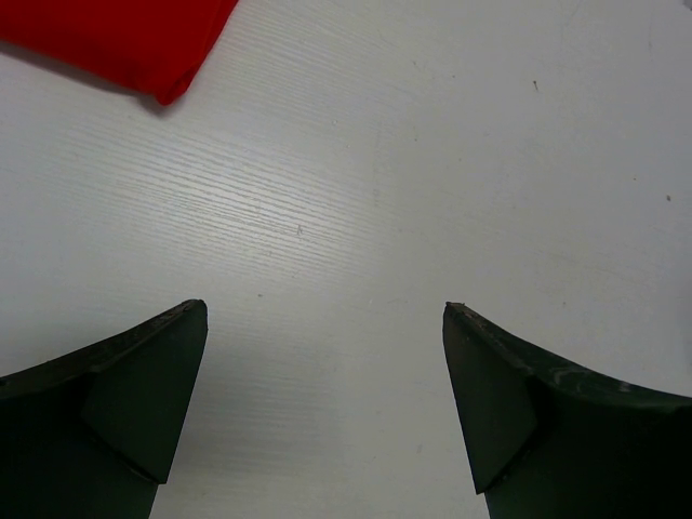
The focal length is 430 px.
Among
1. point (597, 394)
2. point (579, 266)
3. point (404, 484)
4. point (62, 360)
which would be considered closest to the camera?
point (597, 394)

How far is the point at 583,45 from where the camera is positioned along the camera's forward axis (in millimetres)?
402

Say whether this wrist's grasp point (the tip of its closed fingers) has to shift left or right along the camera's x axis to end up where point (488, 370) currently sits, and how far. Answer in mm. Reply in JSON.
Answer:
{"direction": "right", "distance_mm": 42}

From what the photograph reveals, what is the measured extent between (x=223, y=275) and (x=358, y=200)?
110mm

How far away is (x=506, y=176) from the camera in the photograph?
362mm

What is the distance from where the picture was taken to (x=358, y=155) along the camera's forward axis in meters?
0.312

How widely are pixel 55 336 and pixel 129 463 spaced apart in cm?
18.2

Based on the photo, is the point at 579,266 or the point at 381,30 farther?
the point at 579,266

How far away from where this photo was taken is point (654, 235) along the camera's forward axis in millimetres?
432

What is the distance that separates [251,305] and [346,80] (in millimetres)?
176

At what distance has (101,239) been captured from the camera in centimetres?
25.0

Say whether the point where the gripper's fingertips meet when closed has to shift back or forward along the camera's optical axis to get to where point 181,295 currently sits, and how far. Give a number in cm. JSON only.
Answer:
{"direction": "forward", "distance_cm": 11.6}

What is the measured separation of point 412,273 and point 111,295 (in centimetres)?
20.6

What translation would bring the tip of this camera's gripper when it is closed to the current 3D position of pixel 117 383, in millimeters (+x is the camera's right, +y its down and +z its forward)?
(-43, 10, -57)

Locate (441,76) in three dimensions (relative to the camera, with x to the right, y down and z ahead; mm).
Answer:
(84, -151, 341)

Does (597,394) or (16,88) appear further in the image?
(16,88)

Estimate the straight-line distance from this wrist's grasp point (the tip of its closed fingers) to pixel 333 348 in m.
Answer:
0.158

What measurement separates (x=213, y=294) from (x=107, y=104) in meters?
0.131

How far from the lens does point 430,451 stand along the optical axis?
329 millimetres

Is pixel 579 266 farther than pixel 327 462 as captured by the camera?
Yes

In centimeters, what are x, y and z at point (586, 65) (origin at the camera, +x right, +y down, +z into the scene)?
(23.9, -19.0, 40.3)

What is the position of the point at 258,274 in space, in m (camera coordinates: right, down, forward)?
(-0.053, 0.007, 0.283)

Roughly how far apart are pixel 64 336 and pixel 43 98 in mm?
137

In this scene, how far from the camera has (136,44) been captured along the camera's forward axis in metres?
0.235

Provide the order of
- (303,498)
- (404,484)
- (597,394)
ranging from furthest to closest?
(404,484) → (303,498) → (597,394)

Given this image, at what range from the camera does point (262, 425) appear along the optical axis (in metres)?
0.282

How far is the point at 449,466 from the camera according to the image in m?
0.334
